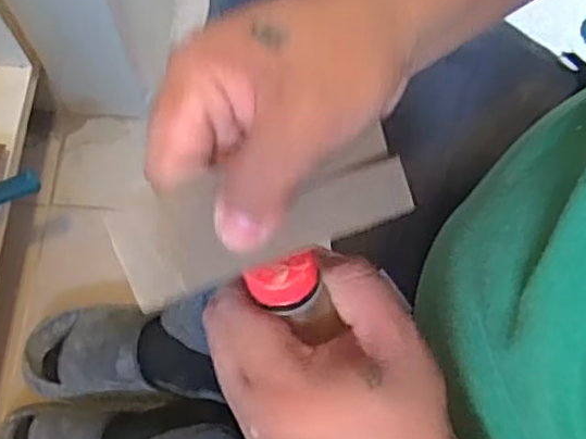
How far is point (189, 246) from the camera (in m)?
0.249
